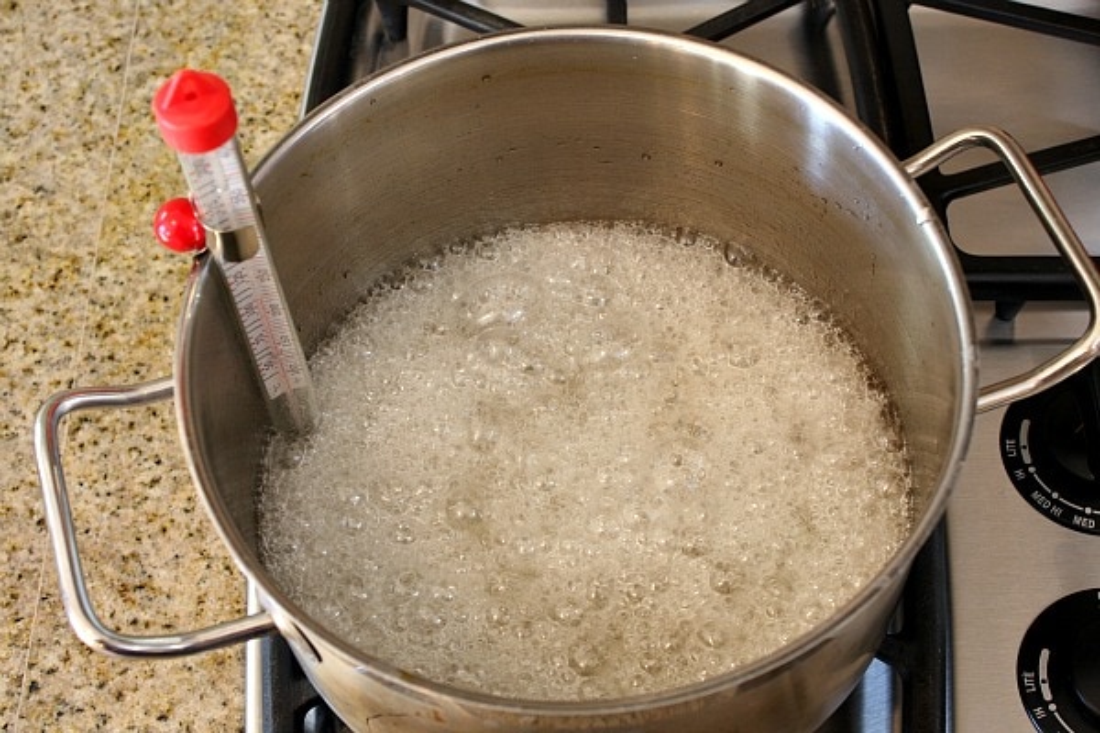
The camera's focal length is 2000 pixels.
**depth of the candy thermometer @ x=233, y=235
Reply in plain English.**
Estimated at 26.9 inches.

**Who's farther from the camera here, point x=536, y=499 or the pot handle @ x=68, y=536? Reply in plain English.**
I think point x=536, y=499.

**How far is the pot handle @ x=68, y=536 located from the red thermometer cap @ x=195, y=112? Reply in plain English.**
Straight line: 5.7 inches.

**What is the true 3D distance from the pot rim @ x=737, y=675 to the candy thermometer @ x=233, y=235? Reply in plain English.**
About 9.0 inches.

